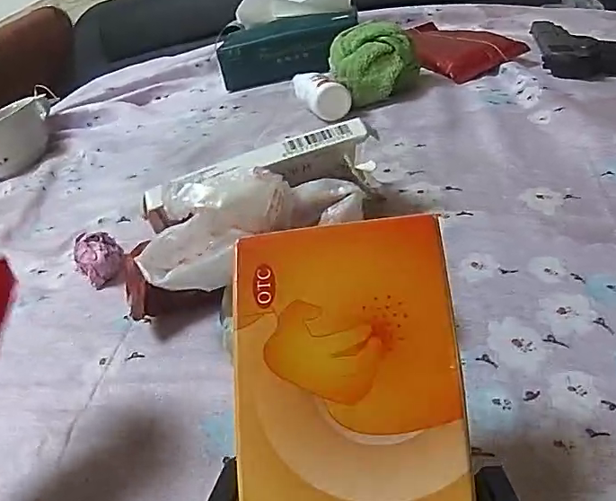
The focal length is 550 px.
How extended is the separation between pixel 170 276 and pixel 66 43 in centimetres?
202.4

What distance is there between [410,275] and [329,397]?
0.030 m

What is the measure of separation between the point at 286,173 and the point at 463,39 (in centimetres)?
32.1

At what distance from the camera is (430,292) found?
10.8 cm

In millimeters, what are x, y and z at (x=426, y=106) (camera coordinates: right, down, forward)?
(87, -111, 401)

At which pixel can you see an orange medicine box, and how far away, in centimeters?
(354,415), 10.0 centimeters

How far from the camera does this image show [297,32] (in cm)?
51.1

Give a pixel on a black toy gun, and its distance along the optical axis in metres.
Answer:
[601, 57], 0.408 metres

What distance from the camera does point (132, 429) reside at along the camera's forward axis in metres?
0.196

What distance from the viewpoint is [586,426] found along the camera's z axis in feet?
0.498

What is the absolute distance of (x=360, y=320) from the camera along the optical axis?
0.108 metres

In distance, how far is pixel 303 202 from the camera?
0.770ft

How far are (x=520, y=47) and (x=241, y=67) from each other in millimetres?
268

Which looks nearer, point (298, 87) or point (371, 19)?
point (298, 87)

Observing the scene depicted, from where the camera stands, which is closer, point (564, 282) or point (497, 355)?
point (497, 355)

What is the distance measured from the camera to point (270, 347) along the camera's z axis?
109mm

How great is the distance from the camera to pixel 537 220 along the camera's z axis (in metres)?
0.251

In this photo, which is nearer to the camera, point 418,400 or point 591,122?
point 418,400

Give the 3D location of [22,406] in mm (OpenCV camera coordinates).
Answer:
(-132, 66, 221)
